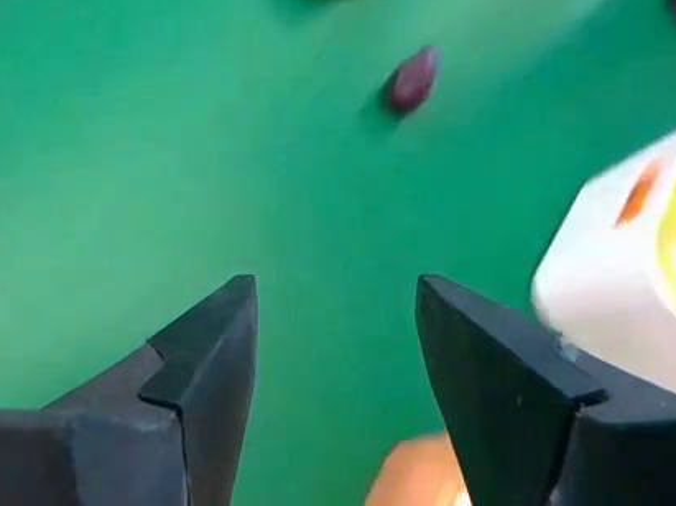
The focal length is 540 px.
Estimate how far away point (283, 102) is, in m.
0.291
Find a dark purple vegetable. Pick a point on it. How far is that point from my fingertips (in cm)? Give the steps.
Where the fingertips would meet: at (340, 308), depth ~ 11.0 cm
Dark purple vegetable: at (408, 92), depth ~ 30.2 cm
Ahead = object depth - fingertip depth = 30.2 - 11.0 = 19.2 cm
Right of the fingertips ~ 5.7 cm
Down from the fingertips ~ -8.9 cm
Straight-line distance = sqrt(ahead**2 + right**2 + down**2) = sqrt(19.2**2 + 5.7**2 + (-8.9)**2) = 21.9 cm
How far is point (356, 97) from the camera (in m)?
0.310
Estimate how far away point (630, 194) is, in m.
0.289
